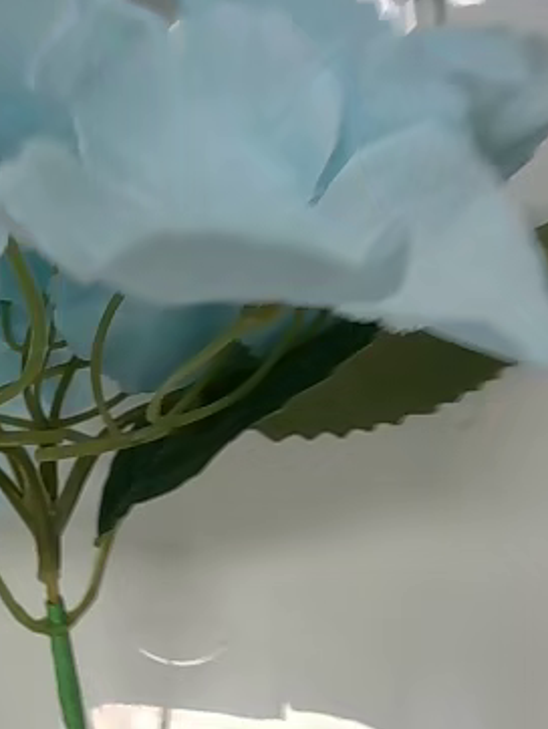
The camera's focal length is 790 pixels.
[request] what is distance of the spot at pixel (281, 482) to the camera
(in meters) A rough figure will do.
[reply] The depth is 0.18 m.
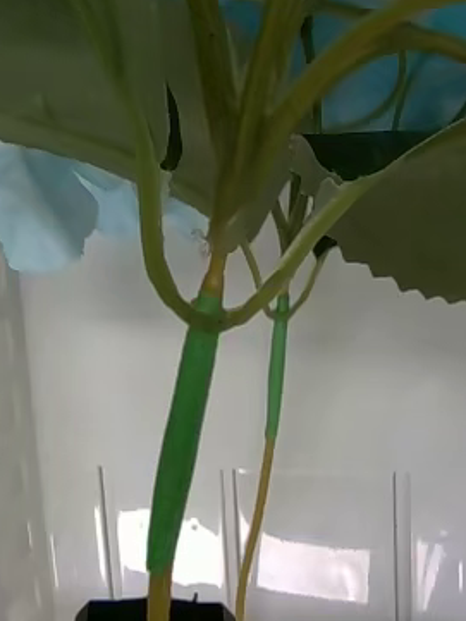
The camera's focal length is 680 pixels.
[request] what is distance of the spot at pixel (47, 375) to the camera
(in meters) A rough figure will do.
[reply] The depth is 0.25 m.
